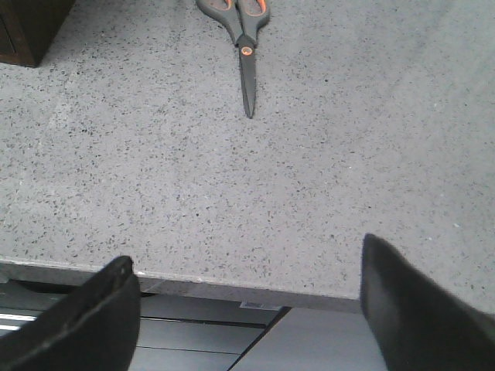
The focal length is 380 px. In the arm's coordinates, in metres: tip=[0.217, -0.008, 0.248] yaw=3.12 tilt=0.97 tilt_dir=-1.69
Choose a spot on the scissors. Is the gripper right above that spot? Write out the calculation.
Scissors: pixel (243, 25)
Going straight down, the gripper lands at: (223, 361)
Offset right in the picture ≈ 0.012 m
Offset up in the picture ≈ 0.318 m
Picture right, in the arm's axes = (cos(yaw), sin(yaw)) = (cos(3.12), sin(3.12)) = (-1.000, 0.022)
Picture up, in the arm's axes = (-sin(yaw), cos(yaw)) = (-0.022, -1.000)
Move = offset right * picture right + offset up * picture up = 0.012 * (-1.000, 0.022) + 0.318 * (-0.022, -1.000) = (-0.019, -0.318) m
New position = tip + move = (0.217, -0.008) + (-0.019, -0.318) = (0.198, -0.326) m
Distance to move = sqrt((-0.019)^2 + (-0.318)^2) = 0.319 m
Lined up (within 0.02 m)? 0.319 >= 0.02, so no
